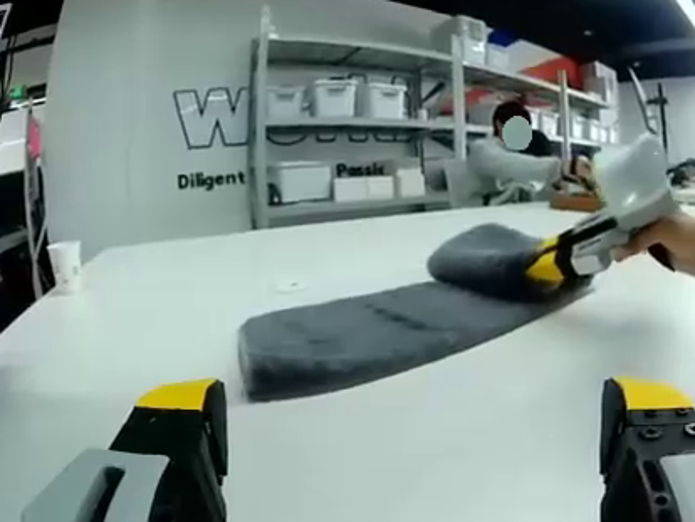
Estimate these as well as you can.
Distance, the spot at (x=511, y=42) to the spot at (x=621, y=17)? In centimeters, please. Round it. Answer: roughly 147 centimeters
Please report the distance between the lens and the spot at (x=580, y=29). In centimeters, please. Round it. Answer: roughly 289 centimeters
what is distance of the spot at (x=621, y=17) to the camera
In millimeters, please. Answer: roughly 2367 millimeters
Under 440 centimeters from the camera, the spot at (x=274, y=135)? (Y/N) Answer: Y
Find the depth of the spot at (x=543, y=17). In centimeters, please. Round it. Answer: roughly 278 centimeters
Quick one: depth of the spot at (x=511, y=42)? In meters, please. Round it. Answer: roughly 3.37 meters
